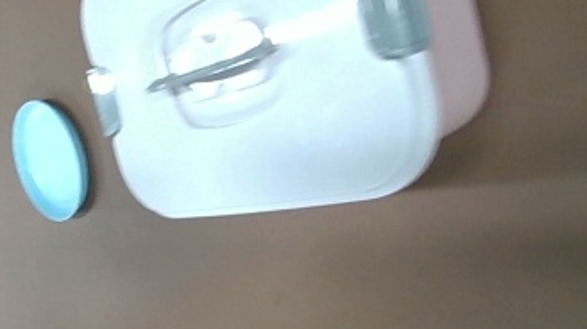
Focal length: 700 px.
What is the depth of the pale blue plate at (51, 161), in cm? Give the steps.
Actual span ≈ 18.3 cm
Edge pixels: (31, 100), (70, 217)
Span in pixels = √((70 − 31)² + (217 − 100)²) = 123 px
Distance = focal length × actual span / span in pixels = 700 × 18.3 / 123 = 104.1 cm
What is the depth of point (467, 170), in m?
0.570
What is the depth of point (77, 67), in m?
0.947
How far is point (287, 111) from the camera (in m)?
0.493
